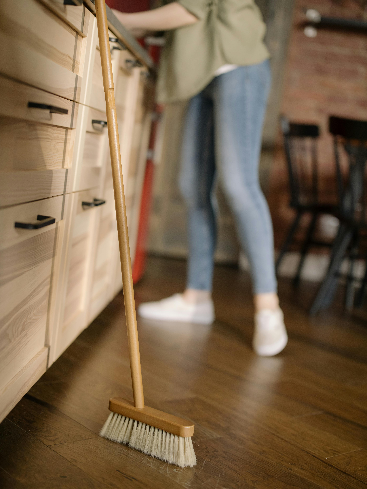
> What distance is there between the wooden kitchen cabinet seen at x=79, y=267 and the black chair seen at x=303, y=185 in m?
That's roughly 1.89 m.
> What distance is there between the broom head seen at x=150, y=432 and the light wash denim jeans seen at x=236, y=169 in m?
That's roughly 0.92 m.
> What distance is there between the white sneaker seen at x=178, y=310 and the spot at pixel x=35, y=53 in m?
That's roughly 1.23 m.
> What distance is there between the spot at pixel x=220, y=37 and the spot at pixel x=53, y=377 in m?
That's roughly 1.12 m.
